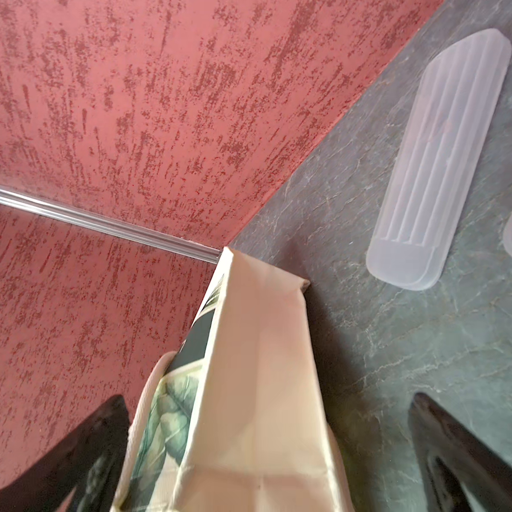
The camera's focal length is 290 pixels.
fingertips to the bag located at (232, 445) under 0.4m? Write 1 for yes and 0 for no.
1
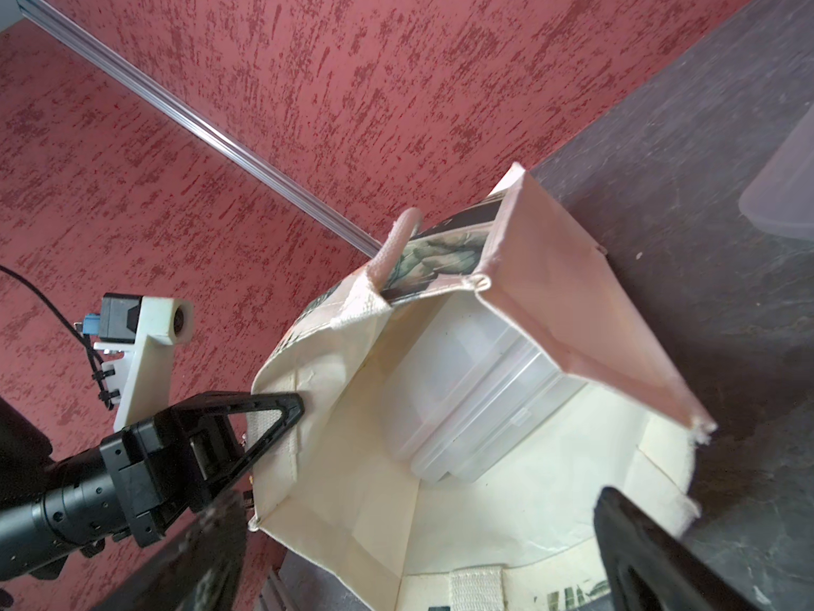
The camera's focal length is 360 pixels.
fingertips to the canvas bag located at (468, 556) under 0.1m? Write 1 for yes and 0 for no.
0
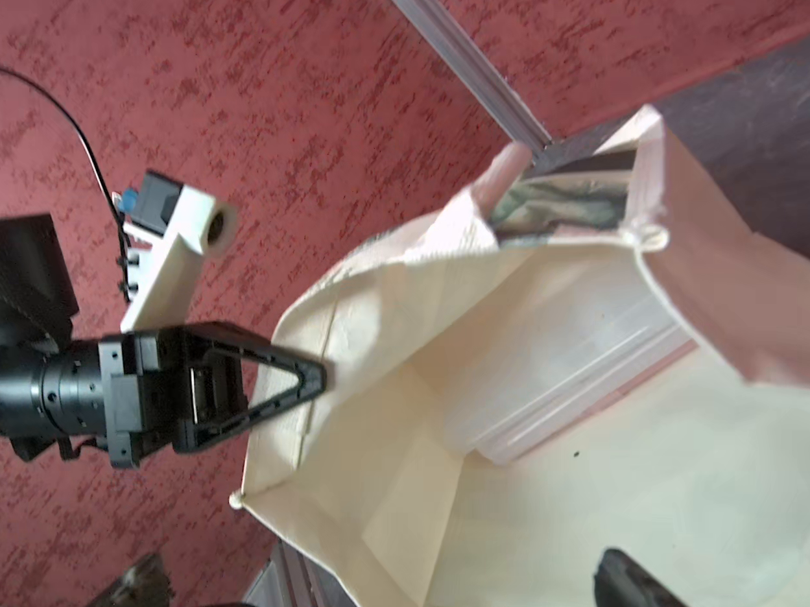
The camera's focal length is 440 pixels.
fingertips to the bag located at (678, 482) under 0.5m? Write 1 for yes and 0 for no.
1
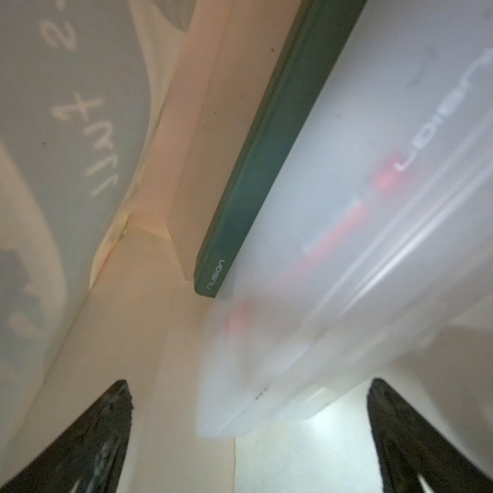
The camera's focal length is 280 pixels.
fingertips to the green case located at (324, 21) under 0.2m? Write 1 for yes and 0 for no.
1
